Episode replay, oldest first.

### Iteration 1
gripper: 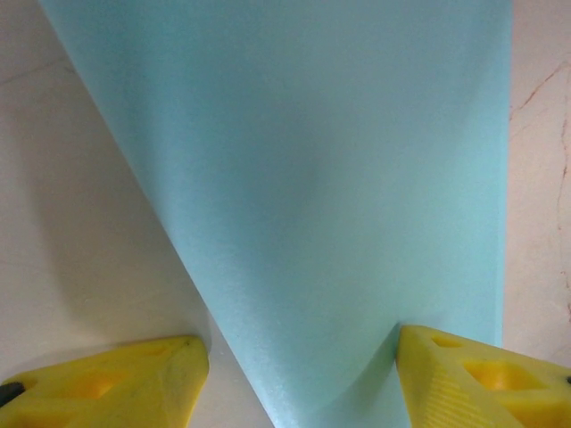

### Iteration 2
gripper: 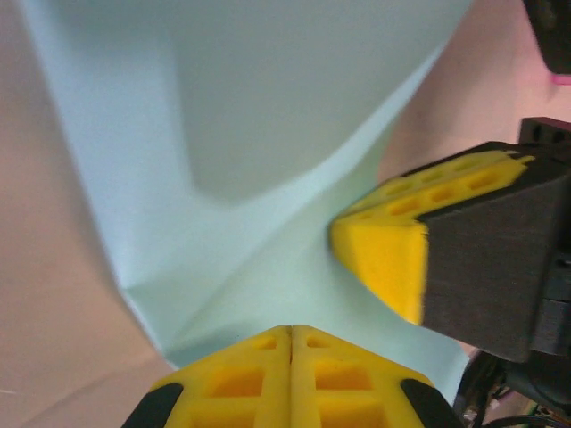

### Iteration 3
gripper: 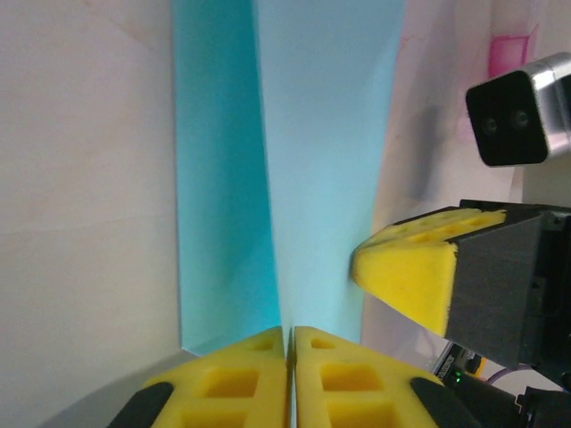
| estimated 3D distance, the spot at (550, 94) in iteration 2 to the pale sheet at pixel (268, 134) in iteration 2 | 265mm |

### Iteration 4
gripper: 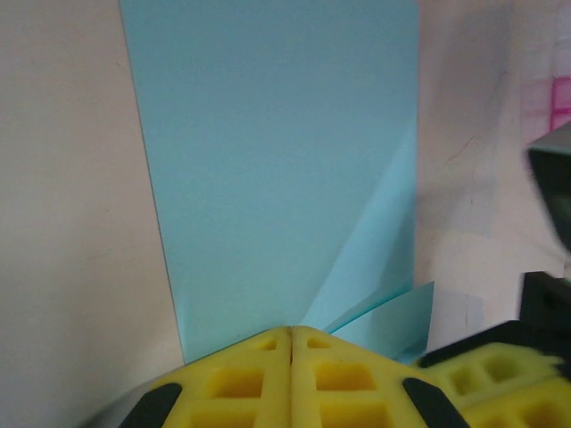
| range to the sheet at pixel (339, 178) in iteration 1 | 82mm |

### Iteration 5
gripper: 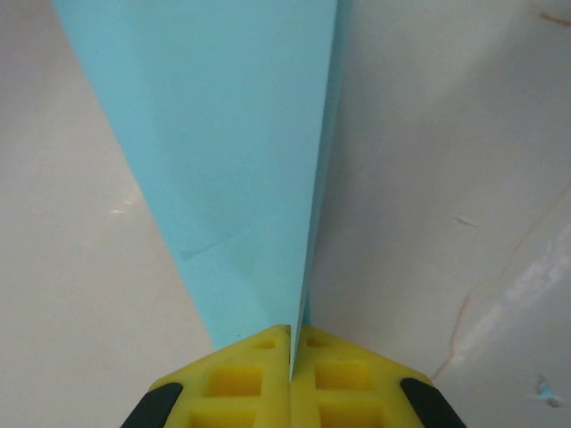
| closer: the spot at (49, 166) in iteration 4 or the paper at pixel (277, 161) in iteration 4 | The spot at (49, 166) in iteration 4 |
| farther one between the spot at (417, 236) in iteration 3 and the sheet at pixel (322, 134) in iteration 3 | The spot at (417, 236) in iteration 3 |
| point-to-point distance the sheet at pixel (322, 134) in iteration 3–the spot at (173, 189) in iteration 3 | 55mm |
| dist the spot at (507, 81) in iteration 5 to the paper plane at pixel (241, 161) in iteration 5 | 78mm |
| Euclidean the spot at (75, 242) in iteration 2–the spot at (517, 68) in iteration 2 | 245mm |
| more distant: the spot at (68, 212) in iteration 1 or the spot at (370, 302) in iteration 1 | The spot at (370, 302) in iteration 1 |
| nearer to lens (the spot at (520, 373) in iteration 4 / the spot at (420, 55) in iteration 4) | The spot at (520, 373) in iteration 4 |
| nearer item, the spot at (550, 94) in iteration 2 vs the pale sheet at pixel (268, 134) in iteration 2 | The pale sheet at pixel (268, 134) in iteration 2 |
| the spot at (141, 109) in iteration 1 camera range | 63mm |
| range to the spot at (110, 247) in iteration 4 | 61mm |
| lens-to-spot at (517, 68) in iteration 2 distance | 208mm |
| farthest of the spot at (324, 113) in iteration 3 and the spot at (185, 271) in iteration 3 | The spot at (324, 113) in iteration 3 |
